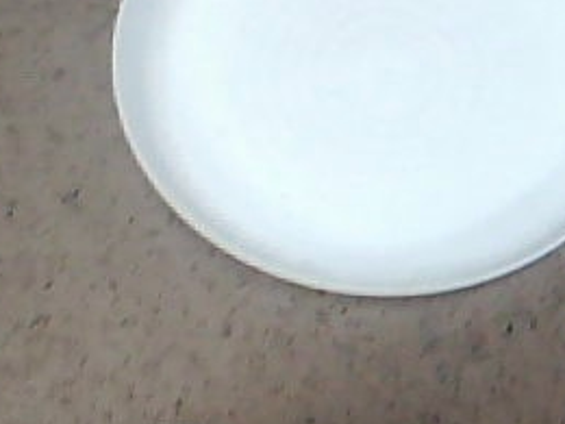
Q: What depth would a depth sensor at the camera report for the spot at (172, 377)?
A: 334 millimeters.
Q: If I drew a straight line from the spot at (122, 64) to the spot at (218, 159), how long would it be?
A: 44 millimeters.
Q: how far away is the spot at (122, 64) from the camera in this shot
A: 363 millimeters.
Q: I need the actual distance from the spot at (172, 377) to the spot at (305, 244), not the on-screen one.
A: 59 millimeters.
Q: I'd like the distance from the camera to the spot at (305, 244).
A: 343 millimeters.
